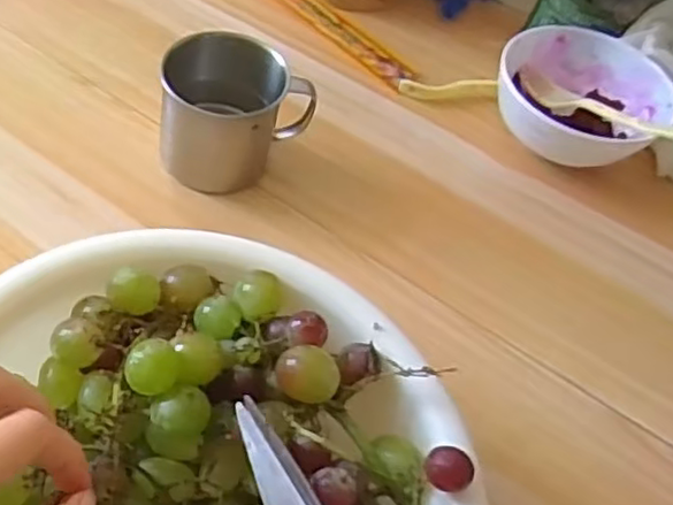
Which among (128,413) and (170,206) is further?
(170,206)

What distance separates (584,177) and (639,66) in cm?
8.0

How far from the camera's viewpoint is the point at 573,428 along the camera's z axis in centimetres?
42.6

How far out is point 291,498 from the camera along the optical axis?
24.7 cm

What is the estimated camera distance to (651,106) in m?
0.535

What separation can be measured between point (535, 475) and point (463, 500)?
0.119 metres

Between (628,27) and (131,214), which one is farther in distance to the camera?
(628,27)

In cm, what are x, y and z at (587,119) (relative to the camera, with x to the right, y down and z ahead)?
(15.9, -8.8, 54.3)

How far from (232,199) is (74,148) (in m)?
0.108

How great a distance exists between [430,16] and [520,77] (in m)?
0.111

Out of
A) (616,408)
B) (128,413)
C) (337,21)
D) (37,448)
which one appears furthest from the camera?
(337,21)

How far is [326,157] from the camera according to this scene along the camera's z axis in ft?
1.607

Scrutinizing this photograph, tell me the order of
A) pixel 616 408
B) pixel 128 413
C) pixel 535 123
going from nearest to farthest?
1. pixel 128 413
2. pixel 616 408
3. pixel 535 123

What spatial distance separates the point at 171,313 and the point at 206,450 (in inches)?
2.44

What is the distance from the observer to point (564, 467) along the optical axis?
414 mm

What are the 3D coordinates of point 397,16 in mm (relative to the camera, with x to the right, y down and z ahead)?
(43, -187, 620)

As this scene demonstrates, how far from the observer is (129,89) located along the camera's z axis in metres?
0.495

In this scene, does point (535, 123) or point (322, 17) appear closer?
point (535, 123)

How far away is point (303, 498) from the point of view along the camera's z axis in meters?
0.245

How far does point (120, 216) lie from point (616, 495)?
0.305 metres

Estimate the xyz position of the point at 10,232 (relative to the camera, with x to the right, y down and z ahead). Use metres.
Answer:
(-0.188, -0.012, 0.402)

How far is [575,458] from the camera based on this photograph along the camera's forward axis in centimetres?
41.8

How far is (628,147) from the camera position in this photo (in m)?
0.510
